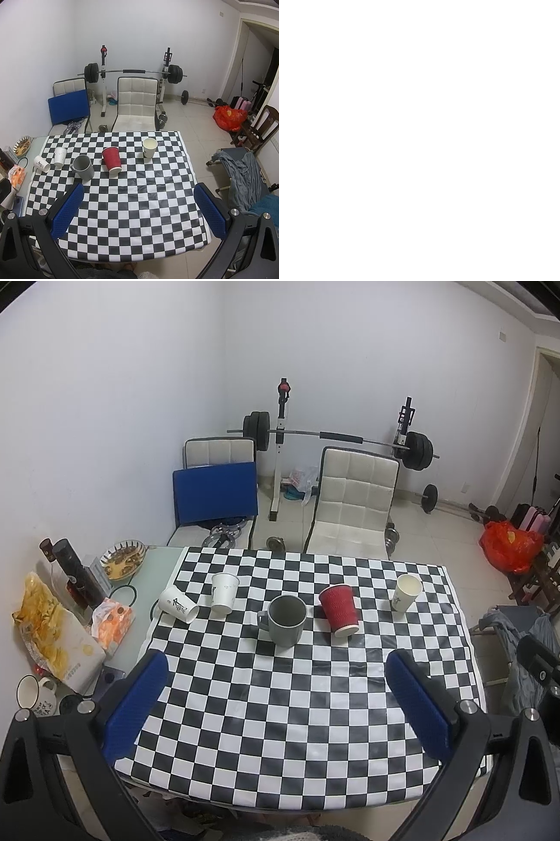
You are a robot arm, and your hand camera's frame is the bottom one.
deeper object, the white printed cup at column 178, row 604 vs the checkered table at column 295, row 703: the white printed cup
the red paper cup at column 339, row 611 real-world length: 12.4 cm
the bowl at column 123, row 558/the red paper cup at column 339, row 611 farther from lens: the bowl
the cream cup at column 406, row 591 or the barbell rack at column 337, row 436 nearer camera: the cream cup
